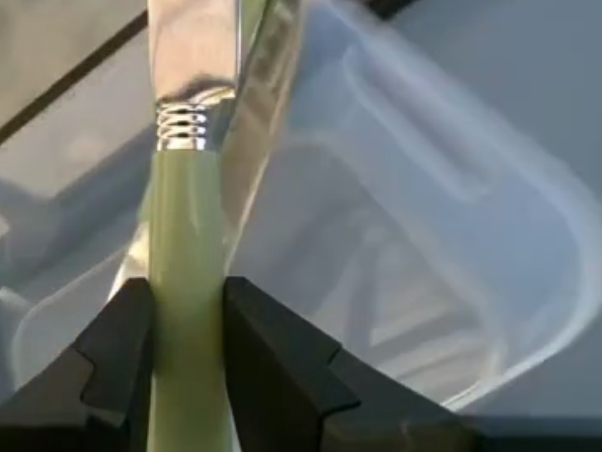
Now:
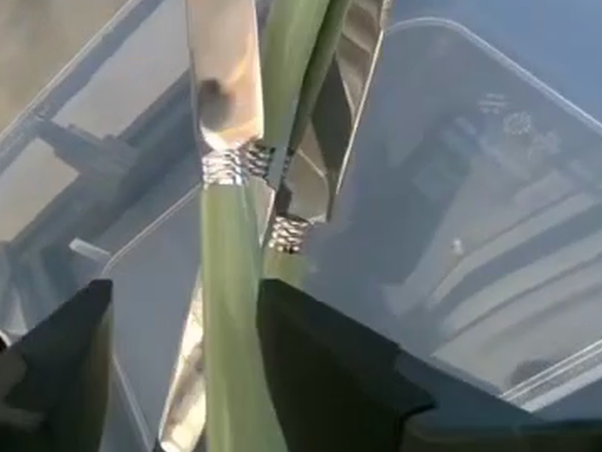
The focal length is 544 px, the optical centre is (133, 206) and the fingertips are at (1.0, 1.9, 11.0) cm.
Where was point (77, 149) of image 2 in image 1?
[12, 205]
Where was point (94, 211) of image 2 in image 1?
[22, 263]
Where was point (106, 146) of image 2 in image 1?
[39, 205]
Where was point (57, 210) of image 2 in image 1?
out of view
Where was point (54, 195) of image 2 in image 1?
out of view
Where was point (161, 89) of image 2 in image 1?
[100, 156]
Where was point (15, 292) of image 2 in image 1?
out of view
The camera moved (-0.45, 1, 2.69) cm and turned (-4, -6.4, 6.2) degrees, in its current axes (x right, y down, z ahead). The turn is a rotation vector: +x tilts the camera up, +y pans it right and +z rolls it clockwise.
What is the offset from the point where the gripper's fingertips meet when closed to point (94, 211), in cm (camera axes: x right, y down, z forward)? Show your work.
Same point in image 1: (22, 263)
Lens distortion: small
Corrected for the turn = (22, 263) rotated by (4, 6.4, -6.2) degrees = (89, 232)
Disparity in y = 232 - 211 = 21 px
Pixels from centre = 232 - 206 = 26 px
Depth = (focal length * move down - pixels from centre * move ahead) / disparity = (544 * 1 - 26 * 2.69) / 21 = (544 - 69.94) / 21 = 474.06 / 21 = 22.6 cm
Right of the camera = (x - centre x) * depth / focal length = (94 - 133) * 22.6 / 544 = -1.6 cm
Down from the camera = (y - centre y) * depth / focal length = (211 - 206) * 22.6 / 544 = 0.2 cm
From the fingertips = (right, down, depth) - fingertips = (-1.6, 0.2, 22.6) - (1.0, 1.9, 11.0) = (-2.6, -1.7, 11.6) cm
Between the fingers? no
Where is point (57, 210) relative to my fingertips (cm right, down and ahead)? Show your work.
Same point in image 1: out of view, so can't triangulate
Depth ~ 21.9 cm
Right of the camera = (x - centre x) * depth / focal length = (57 - 133) * 21.9 / 544 = -3.1 cm
Down from the camera = (y - centre y) * depth / focal length = (210 - 206) * 21.9 / 544 = 0.2 cm
From the fingertips = (right, down, depth) - fingertips = (-3.1, 0.2, 21.9) - (1.0, 1.9, 11.0) = (-4.1, -1.7, 10.9) cm
Between the fingers? no
